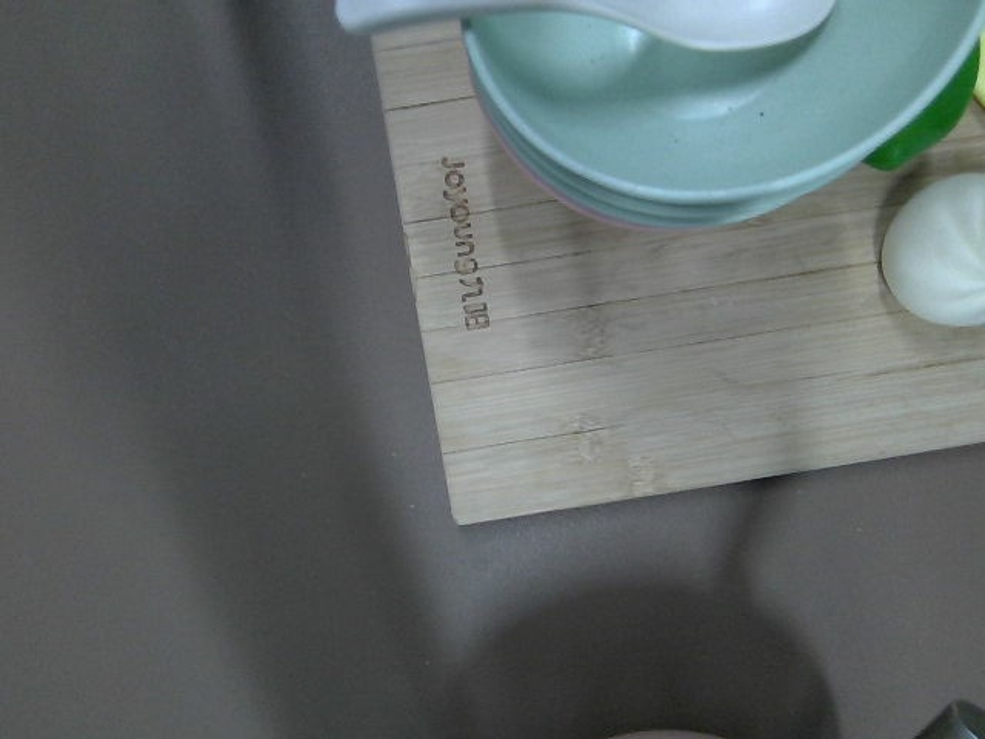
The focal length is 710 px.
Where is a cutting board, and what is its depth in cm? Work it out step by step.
Pixel: (610, 362)
Opposite edges: (412, 280), (901, 204)
Size in pixels = √((901 - 412)² + (280 - 204)²) = 495 px
True size ≈ 20.4 cm
Depth = focal length · true size / size in pixels = 710 · 20.4 / 495 = 29.3 cm
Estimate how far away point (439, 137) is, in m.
0.286
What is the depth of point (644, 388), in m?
0.302
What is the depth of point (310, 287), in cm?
31.0
